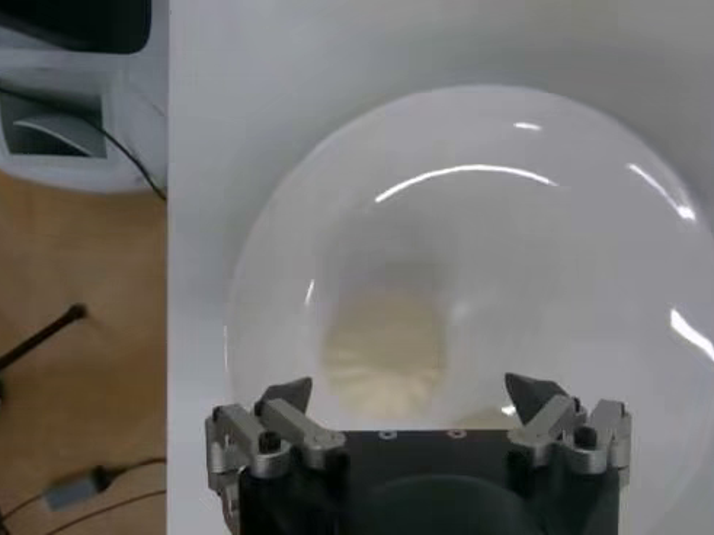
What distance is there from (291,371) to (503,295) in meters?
0.14

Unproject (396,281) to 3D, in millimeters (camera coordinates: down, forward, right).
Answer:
(9, 304, 26)

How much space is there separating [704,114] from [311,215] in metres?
0.26

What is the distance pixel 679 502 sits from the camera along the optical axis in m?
0.31

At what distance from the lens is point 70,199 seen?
106.8 centimetres

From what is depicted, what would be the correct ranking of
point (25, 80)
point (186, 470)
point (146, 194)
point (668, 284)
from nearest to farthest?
point (668, 284) < point (186, 470) < point (25, 80) < point (146, 194)

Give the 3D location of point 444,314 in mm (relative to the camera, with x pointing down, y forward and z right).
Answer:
(30, 306, 57)

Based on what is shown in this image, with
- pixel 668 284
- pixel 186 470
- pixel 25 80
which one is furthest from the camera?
pixel 25 80

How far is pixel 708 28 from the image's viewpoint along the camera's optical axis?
0.946 feet

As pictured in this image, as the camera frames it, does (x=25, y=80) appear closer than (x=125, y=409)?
Yes

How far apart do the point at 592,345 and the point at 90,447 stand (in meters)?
1.17

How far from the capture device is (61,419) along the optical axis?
3.671ft

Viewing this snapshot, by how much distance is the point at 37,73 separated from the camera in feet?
2.69

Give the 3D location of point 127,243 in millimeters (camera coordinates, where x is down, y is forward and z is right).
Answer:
(-51, 1070, -495)

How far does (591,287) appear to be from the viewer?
0.975ft

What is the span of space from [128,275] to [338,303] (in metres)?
0.91

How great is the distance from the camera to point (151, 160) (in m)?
0.84

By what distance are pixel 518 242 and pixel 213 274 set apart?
0.20 meters

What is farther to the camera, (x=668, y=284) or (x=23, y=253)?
(x=23, y=253)

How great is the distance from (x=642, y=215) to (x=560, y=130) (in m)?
0.07

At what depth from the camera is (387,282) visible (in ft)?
1.00

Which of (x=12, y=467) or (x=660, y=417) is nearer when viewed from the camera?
(x=660, y=417)

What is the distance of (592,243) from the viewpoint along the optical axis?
0.29 meters
